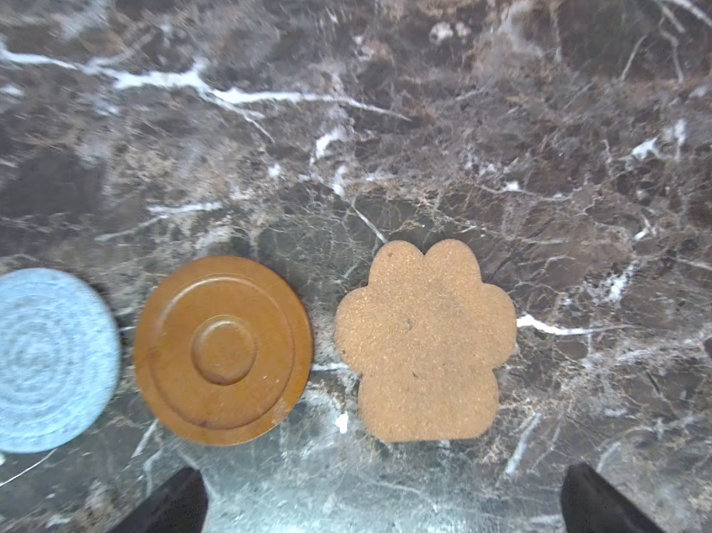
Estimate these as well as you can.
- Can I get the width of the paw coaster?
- 0.116 m
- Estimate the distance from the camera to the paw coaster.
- 0.239 m
